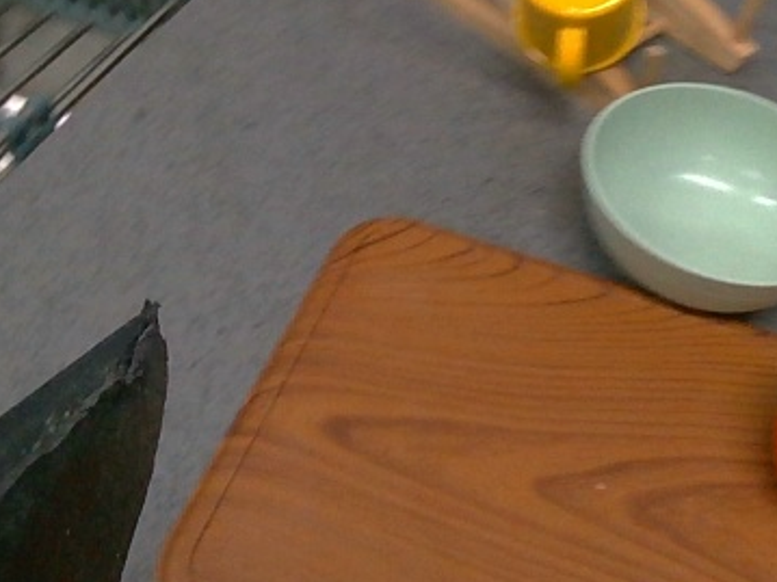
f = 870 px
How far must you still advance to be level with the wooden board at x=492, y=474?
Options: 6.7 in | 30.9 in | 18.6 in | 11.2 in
6.7 in
